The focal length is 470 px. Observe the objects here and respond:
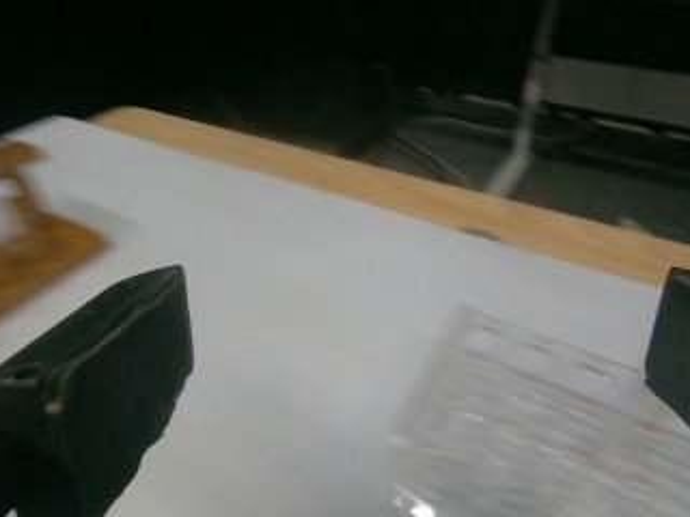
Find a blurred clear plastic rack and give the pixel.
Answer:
[561, 429]

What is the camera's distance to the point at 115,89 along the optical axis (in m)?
1.381

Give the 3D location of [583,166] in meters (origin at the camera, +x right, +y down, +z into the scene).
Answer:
(0.874, -0.336, 1.666)

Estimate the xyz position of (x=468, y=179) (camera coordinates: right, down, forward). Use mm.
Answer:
(441, -280, 1642)

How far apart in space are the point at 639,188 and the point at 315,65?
1.168 metres

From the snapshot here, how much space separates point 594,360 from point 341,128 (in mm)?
1505

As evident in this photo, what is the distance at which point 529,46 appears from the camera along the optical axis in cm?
191.2

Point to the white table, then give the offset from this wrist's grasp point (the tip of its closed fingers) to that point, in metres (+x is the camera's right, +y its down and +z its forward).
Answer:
(324, 291), offset (-0.030, 0.018, 0.236)

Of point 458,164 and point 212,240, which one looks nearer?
point 212,240

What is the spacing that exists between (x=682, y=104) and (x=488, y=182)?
2.022ft

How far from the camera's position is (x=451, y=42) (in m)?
2.038

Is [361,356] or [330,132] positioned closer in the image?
[361,356]

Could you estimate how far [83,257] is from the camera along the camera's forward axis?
0.379m

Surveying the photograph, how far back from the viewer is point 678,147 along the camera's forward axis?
174.0 cm

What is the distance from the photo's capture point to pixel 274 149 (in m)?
0.568

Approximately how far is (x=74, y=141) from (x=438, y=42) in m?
1.861

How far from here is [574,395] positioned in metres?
0.268

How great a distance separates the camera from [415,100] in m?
2.064

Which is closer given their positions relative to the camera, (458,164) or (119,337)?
(119,337)
